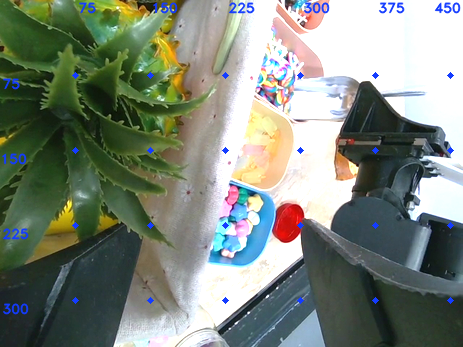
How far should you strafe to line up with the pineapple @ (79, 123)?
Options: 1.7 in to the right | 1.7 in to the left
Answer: 1.7 in to the left
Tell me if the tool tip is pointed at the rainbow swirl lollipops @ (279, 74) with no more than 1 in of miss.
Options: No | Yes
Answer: No
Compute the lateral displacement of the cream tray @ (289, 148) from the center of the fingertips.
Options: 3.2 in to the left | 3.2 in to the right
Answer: 3.2 in to the right
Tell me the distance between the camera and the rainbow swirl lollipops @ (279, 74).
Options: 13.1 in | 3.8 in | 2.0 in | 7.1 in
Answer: 13.1 in
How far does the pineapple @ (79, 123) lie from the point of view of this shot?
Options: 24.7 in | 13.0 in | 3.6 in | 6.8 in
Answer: 3.6 in
